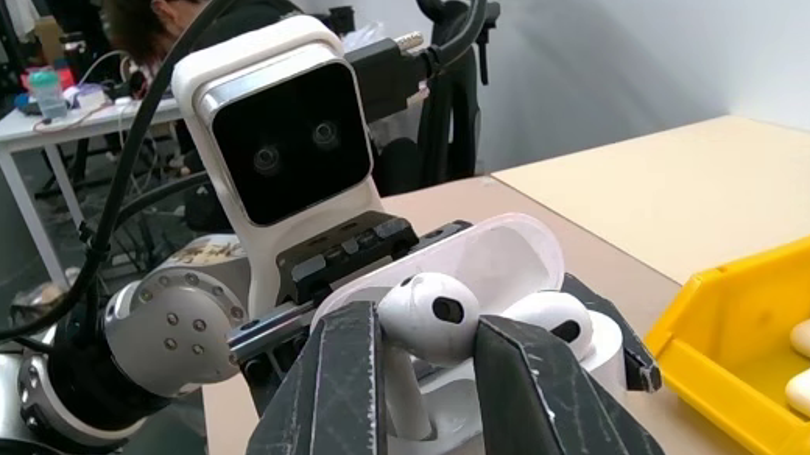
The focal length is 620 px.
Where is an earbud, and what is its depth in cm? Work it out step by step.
Pixel: (558, 312)
Opposite edges: (524, 297), (591, 337)
Size in pixels = √((591 − 524)² + (337 − 297)²) = 78 px
Real size ≈ 1.4 cm
Depth = focal length × real size ÷ size in pixels = 620 × 1.4 ÷ 78 = 11.1 cm
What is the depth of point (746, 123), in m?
0.814
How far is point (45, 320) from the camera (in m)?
0.276
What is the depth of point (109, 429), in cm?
28.5
